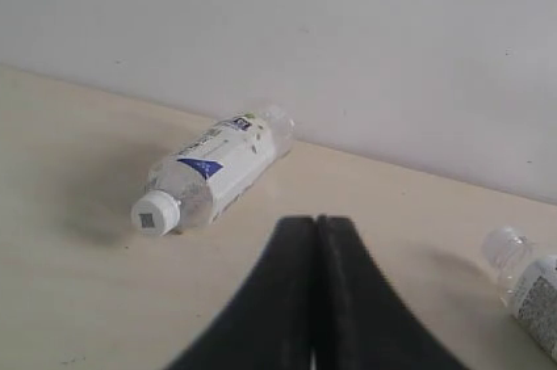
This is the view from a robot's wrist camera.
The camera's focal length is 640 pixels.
[INFO] the white-blue labelled bottle at (216, 171) lateral side vs the fingertips: left
[INFO] the white-blue labelled bottle at (216, 171) approach-axis distance ahead of gripper: 33 cm
